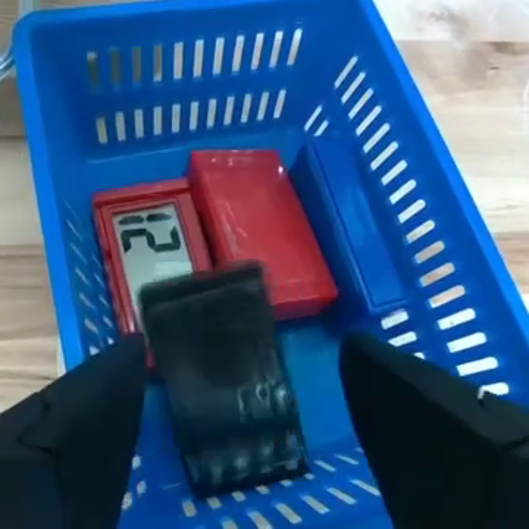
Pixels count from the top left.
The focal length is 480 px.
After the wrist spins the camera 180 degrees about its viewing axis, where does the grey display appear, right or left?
right

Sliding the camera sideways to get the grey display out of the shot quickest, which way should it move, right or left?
right

